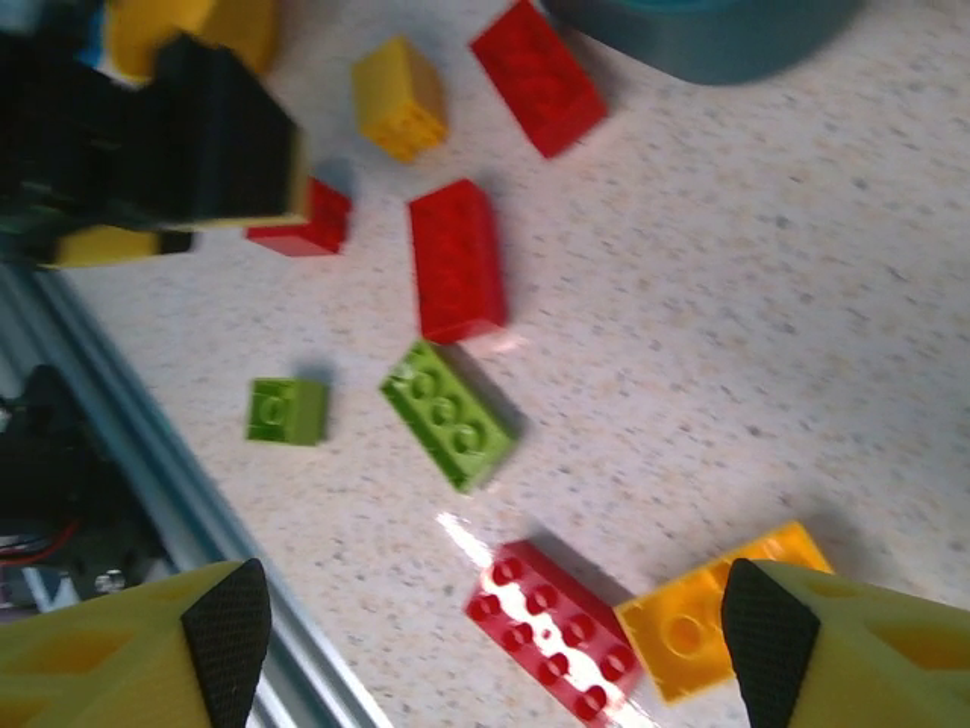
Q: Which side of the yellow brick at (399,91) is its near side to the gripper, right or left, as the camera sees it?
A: right
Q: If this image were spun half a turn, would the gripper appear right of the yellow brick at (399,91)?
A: no
